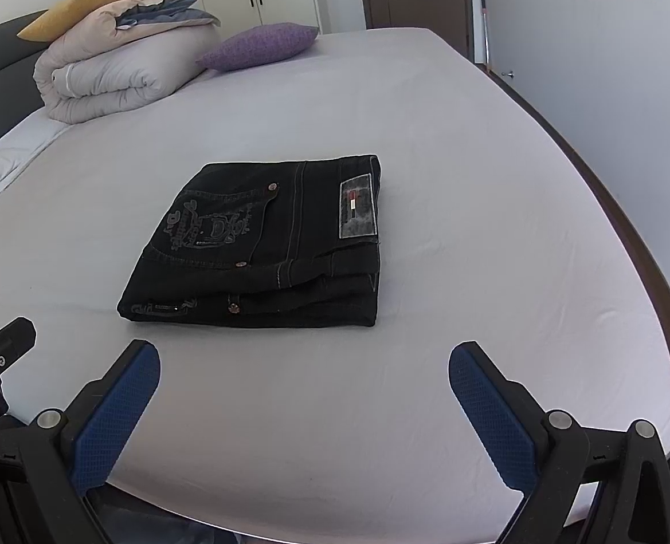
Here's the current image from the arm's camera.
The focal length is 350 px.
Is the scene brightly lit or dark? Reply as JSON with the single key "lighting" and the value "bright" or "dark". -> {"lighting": "bright"}
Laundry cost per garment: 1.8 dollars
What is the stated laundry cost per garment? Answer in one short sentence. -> The laundry cost per garment is 1.8 dollars.
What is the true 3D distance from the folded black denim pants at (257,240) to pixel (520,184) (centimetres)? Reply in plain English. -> Going straight from the folded black denim pants at (257,240) to pixel (520,184) covers 31.1 centimeters.
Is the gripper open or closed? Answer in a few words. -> It is open.
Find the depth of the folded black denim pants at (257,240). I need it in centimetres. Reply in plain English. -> In this image, the depth of the folded black denim pants at (257,240) is roughly 34.4 centimeters.
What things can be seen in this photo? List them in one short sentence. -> The photo shows folded black denim, a bed with a pale sheet, rolled bedding, a purple pillow, a yellow pillow and gripper fingers with blue pads.
